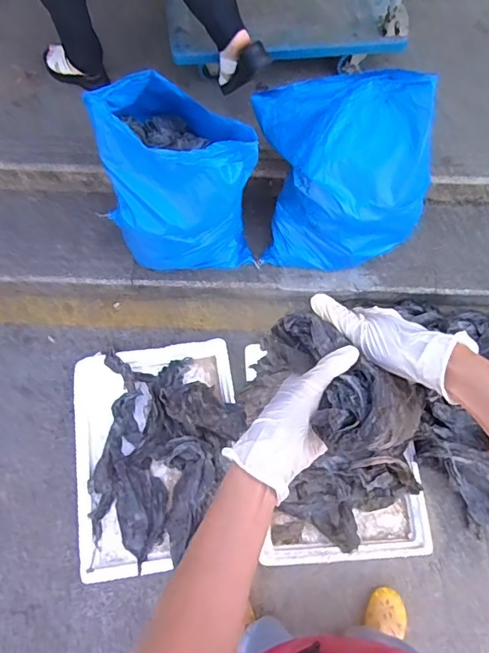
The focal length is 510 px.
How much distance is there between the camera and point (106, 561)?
4.298 ft

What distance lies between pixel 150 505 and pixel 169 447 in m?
0.166

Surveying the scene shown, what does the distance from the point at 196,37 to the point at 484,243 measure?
1.050 meters

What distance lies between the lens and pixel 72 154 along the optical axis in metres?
1.493

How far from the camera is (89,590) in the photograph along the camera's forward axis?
131.0 centimetres

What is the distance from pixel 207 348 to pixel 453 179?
87.0cm

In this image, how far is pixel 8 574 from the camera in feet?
4.362

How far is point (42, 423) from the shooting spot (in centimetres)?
146.5

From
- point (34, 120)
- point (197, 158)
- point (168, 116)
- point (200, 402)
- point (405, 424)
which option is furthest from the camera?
point (34, 120)

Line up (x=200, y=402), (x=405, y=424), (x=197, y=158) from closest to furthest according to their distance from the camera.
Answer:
(x=405, y=424)
(x=197, y=158)
(x=200, y=402)

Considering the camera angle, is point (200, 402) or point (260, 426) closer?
point (260, 426)

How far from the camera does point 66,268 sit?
4.957ft

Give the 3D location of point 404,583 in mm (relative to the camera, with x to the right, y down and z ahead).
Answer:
(413, 664, 1313)

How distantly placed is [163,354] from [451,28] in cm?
143.6

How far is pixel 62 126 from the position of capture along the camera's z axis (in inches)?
59.60

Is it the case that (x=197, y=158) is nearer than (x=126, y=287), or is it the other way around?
(x=197, y=158)

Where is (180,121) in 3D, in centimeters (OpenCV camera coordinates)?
(-15.2, -48.9, 121.0)

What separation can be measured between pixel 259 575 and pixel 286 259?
859 millimetres

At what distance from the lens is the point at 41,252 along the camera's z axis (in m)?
1.547

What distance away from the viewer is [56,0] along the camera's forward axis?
1377mm

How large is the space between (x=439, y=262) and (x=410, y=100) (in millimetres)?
557

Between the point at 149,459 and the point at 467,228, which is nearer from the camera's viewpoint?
the point at 149,459

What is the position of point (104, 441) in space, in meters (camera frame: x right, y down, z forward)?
(-0.392, 0.323, 1.427)
